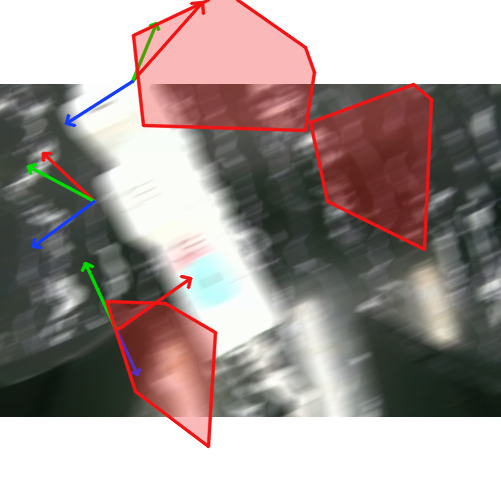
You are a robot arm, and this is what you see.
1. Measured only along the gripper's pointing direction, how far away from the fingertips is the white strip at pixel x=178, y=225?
Approx. 13.9 cm.
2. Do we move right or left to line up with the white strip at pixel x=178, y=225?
Left.
